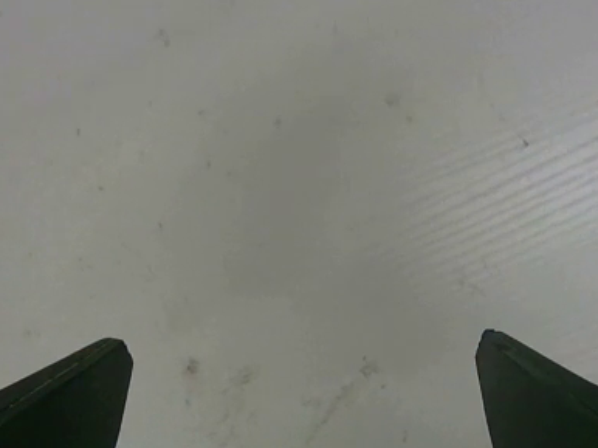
- Identify whichever of pixel (11, 118) and pixel (440, 369) lies farther from the camera.
- Pixel (11, 118), I'd say.
- Distance from camera: which is greater, pixel (536, 194) or pixel (203, 422)?
- That's pixel (203, 422).
- Say the depth of pixel (233, 439).
- That's 0.306 metres.
- Compute the depth of pixel (546, 315) in camera coordinates.
- Around 0.258 metres.
